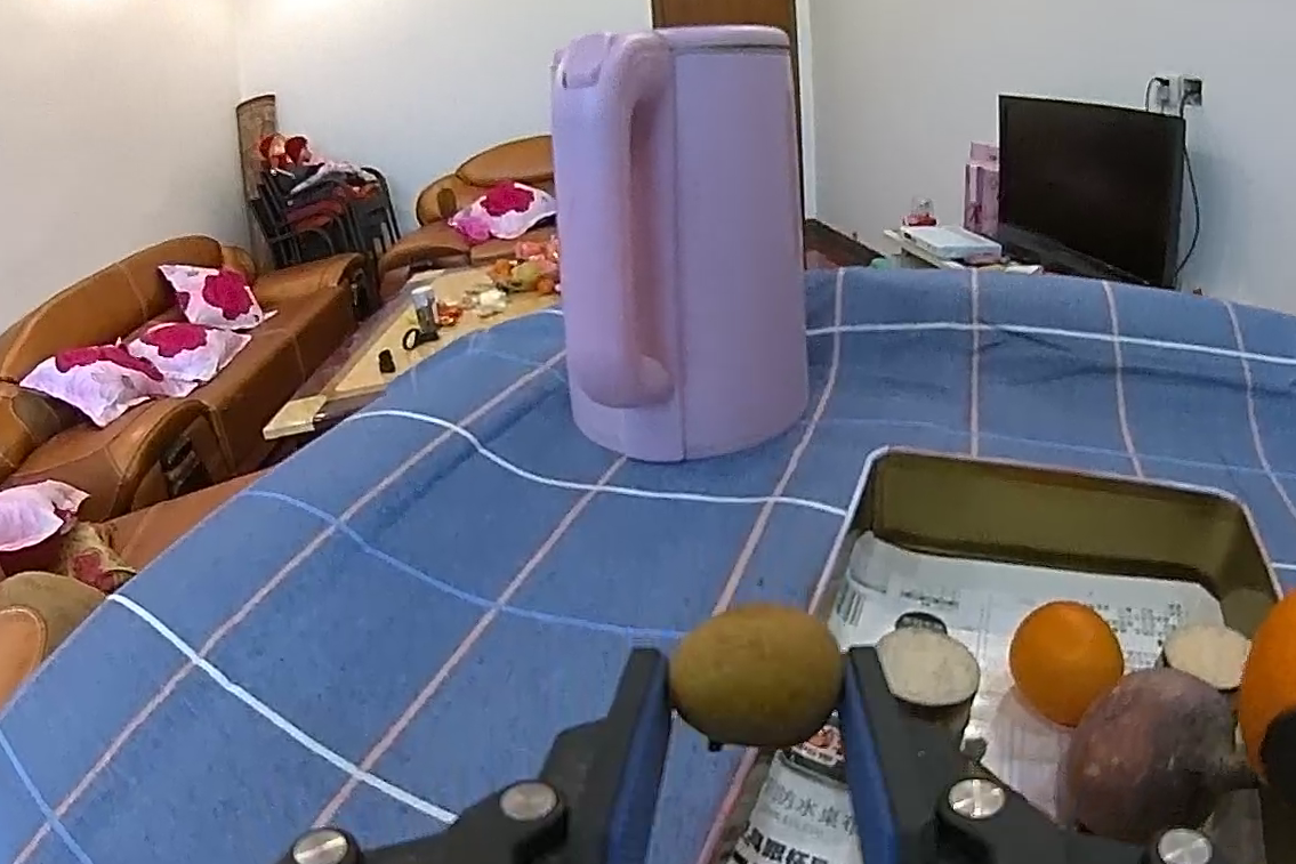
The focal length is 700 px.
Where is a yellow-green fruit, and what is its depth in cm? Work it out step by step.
Pixel: (756, 677)
Edge pixels: (669, 667), (840, 681)
Size in pixels = sqrt((840 - 669)^2 + (681 - 667)^2) = 172 px
True size ≈ 2.8 cm
Distance = focal length * true size / size in pixels = 700 * 2.8 / 172 = 11.4 cm
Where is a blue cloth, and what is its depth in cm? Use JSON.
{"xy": [375, 640], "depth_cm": 23.4}
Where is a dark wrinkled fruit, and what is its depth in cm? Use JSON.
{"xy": [1156, 755], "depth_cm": 14.0}
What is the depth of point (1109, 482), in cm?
23.8
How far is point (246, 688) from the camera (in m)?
0.197
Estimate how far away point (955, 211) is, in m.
2.598
